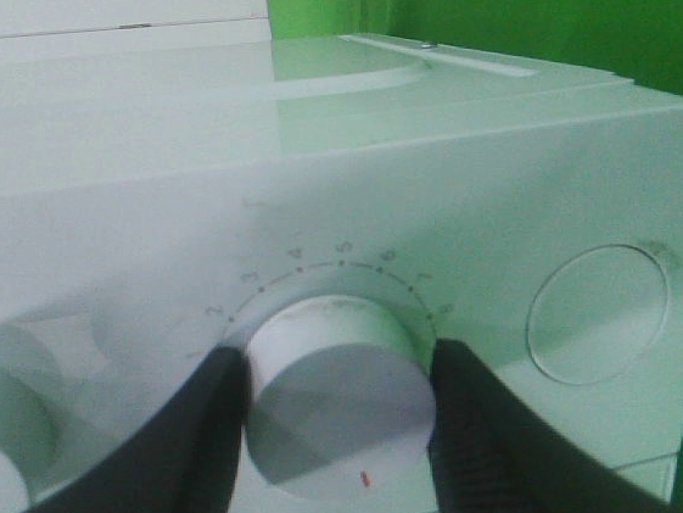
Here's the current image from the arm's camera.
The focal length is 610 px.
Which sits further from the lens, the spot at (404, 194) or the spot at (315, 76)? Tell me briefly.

The spot at (315, 76) is further.

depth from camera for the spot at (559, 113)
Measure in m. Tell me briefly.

It's 0.126m away.

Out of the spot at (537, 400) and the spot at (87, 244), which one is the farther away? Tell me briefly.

Looks like the spot at (537, 400).

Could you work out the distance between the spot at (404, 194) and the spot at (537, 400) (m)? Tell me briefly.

Looks like 0.060m.

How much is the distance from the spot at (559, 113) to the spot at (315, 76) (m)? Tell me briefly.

Roughly 0.089m in a straight line.

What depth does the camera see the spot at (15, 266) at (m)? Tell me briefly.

It's about 0.107m away.

